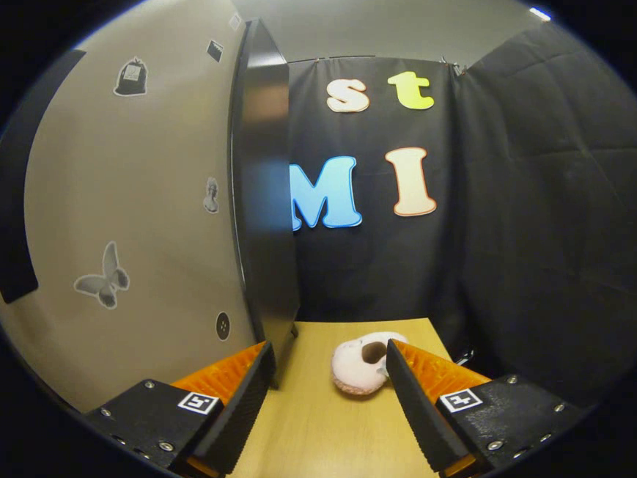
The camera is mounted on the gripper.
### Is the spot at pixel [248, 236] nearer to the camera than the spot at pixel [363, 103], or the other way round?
The spot at pixel [248, 236]

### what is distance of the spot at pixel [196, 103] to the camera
Approximately 20.2 centimetres

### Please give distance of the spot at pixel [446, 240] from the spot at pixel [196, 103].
Approximately 87.7 centimetres

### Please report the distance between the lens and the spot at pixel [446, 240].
Approximately 78.6 centimetres

